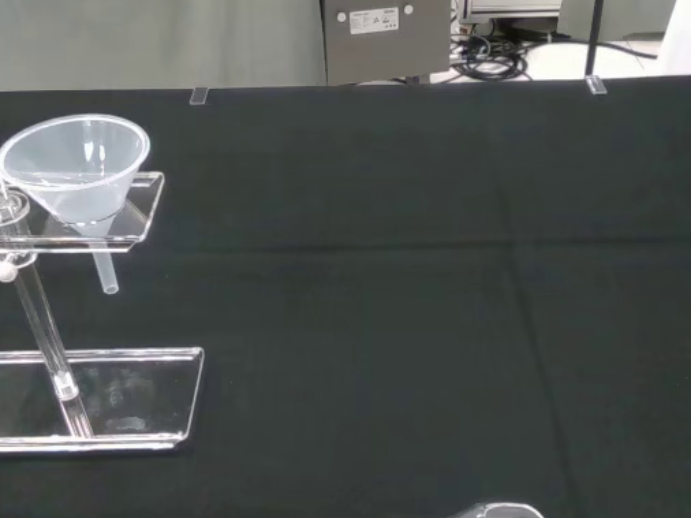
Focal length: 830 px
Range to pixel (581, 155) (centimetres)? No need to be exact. 92
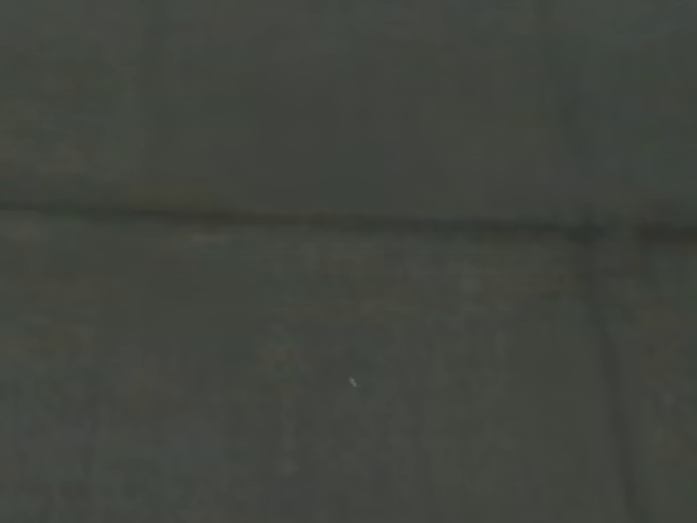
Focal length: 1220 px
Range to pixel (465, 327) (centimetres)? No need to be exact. 52
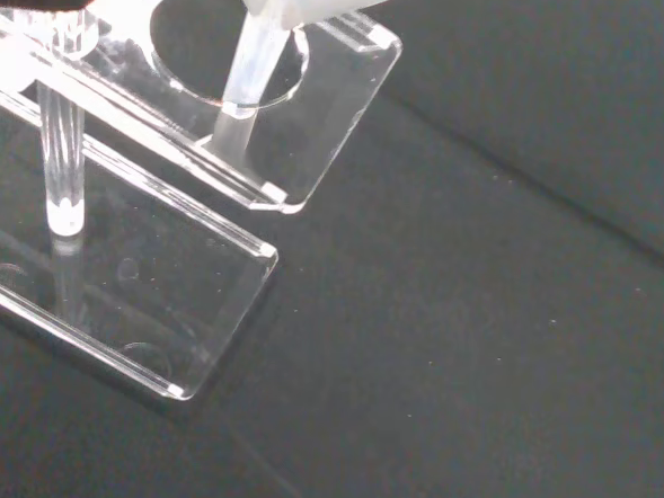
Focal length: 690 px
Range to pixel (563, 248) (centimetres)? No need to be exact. 45
